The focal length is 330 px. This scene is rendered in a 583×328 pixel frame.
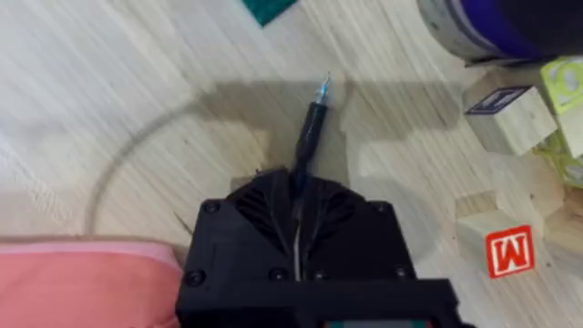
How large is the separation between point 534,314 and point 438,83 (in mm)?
185

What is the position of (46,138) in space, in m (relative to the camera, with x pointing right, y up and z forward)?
(-0.143, 0.012, 0.191)

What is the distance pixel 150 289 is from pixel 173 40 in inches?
5.34

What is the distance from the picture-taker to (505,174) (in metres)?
0.224

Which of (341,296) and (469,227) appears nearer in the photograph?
(341,296)

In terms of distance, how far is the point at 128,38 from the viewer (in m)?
0.188

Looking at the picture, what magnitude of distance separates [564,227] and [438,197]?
3.61 inches

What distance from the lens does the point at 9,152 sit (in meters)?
0.190

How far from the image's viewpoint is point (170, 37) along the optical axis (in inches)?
7.49

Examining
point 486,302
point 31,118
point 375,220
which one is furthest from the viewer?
point 486,302

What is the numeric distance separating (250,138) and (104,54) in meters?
0.094

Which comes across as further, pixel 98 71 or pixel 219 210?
pixel 98 71

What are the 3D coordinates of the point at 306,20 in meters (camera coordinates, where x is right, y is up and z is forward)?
(0.007, 0.082, 0.197)

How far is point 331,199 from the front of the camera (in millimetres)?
171

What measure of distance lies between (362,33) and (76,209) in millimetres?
201

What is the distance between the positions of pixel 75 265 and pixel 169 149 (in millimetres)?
78

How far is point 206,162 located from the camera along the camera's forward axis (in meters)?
0.202

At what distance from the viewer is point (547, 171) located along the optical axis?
227 millimetres

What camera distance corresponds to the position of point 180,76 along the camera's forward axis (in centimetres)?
19.4

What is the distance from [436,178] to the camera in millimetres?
219

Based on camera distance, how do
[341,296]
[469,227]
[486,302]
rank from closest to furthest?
[341,296] < [469,227] < [486,302]

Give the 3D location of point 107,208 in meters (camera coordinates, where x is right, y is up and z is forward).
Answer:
(-0.113, -0.029, 0.200)

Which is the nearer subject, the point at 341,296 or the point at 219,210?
the point at 341,296
